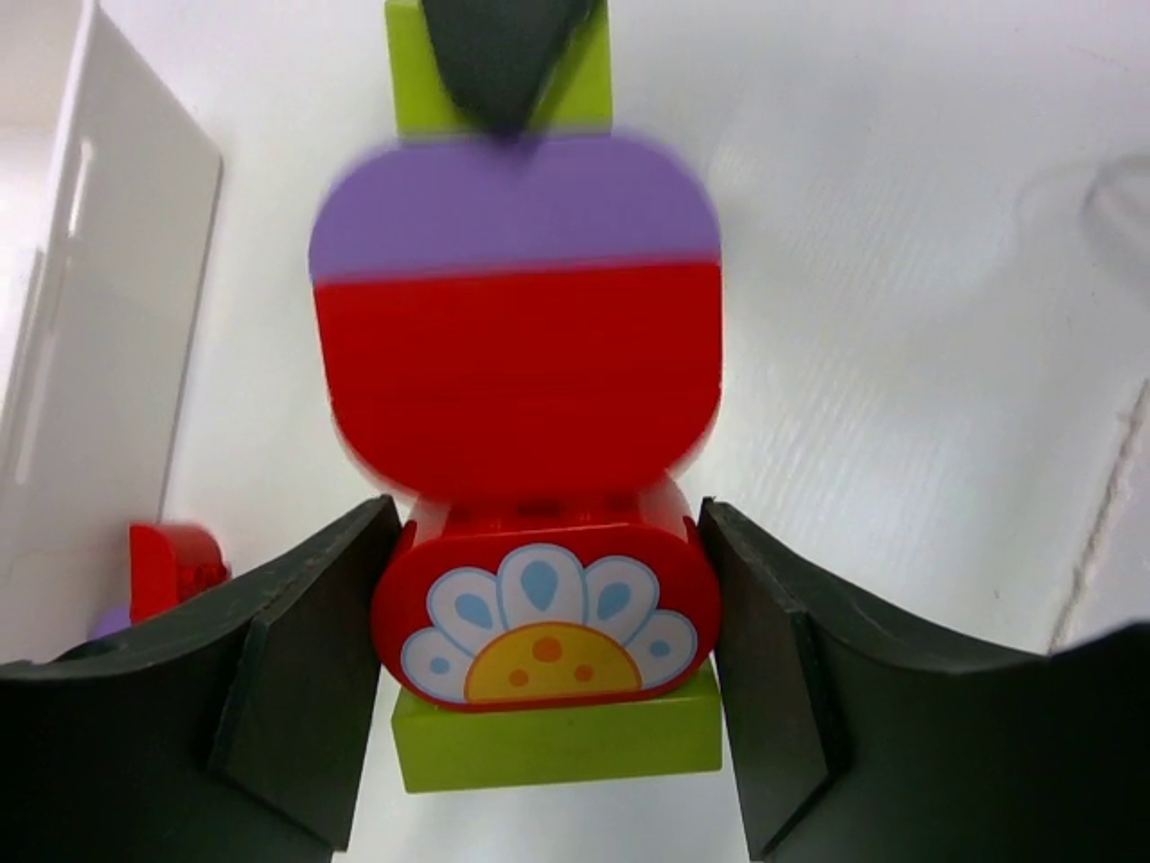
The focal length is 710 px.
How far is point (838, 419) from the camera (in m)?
0.288
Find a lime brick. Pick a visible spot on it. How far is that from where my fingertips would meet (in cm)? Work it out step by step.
Where the fingertips would meet: at (549, 520), depth ≈ 14.9 cm
Lime brick: at (453, 750), depth ≈ 12.9 cm
Forward = object depth − fingertip depth = 12.9 − 14.9 = -2.0 cm
Right of the fingertips ≈ -1.7 cm
Down from the fingertips ≈ 4.0 cm
Total distance = √(forward² + right² + down²) = √((-2.0)² + (-1.7)² + 4.0²) = 4.8 cm
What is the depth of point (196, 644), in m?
0.075
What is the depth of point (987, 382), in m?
0.285
